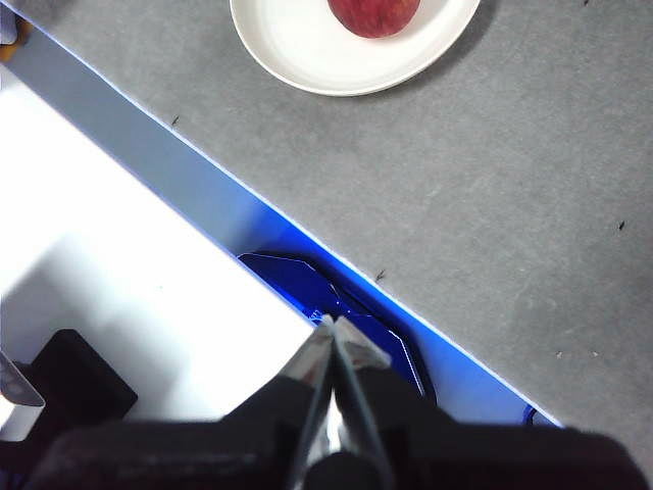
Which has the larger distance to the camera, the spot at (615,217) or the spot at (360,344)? spot at (615,217)
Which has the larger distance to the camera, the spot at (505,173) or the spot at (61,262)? spot at (61,262)
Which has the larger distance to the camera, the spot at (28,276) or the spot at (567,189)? spot at (28,276)
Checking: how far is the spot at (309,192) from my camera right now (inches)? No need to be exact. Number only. 14
